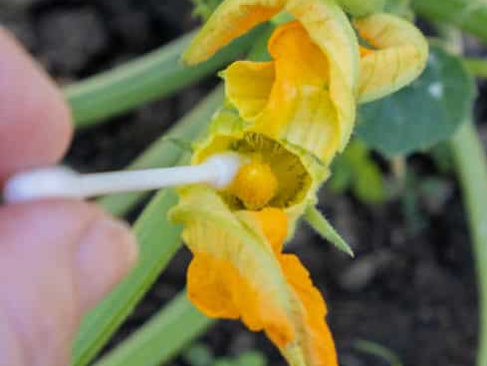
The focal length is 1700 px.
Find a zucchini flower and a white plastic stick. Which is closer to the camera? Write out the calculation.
Zucchini flower: pixel (283, 170), depth ≈ 44.8 cm
White plastic stick: pixel (119, 182), depth ≈ 39.4 cm
Depths: 39.4 < 44.8
Answer: white plastic stick
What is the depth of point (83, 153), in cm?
71.4
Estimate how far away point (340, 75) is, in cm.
43.7
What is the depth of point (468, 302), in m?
0.695
